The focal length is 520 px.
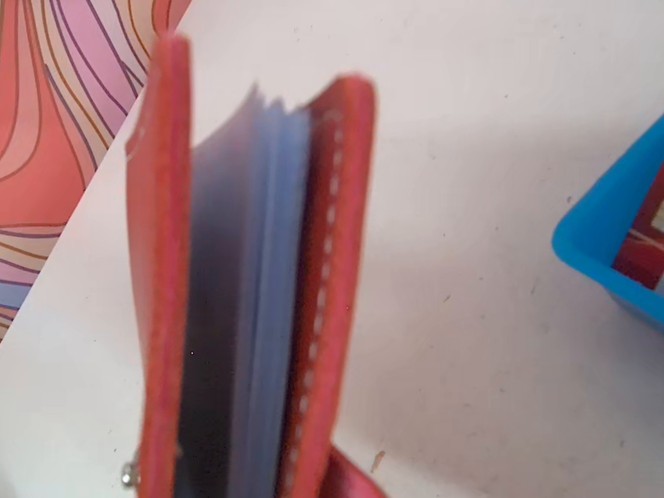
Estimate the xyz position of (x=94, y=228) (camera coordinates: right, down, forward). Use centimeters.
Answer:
(-23.3, -1.9, 48.3)

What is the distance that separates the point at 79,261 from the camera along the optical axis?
0.47m

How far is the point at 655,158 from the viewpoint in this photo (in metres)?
0.18

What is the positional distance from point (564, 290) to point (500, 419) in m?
0.05

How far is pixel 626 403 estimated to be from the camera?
0.613ft

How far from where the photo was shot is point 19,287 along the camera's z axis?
547 millimetres

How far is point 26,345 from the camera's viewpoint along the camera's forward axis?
453mm

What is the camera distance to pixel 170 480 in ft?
0.17

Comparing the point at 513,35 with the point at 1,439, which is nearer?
the point at 513,35

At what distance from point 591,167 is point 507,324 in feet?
0.23

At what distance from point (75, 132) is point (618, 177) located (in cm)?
55.5

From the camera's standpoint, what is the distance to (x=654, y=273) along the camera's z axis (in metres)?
0.18

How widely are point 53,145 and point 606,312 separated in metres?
0.56

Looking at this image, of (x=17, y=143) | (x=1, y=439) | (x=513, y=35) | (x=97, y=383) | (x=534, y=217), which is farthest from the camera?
(x=17, y=143)

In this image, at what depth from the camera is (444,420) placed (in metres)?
0.21

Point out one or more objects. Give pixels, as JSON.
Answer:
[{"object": "clear sleeve pages", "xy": [270, 324]}]

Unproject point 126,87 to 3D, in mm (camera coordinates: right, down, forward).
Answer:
(-247, -179, 608)
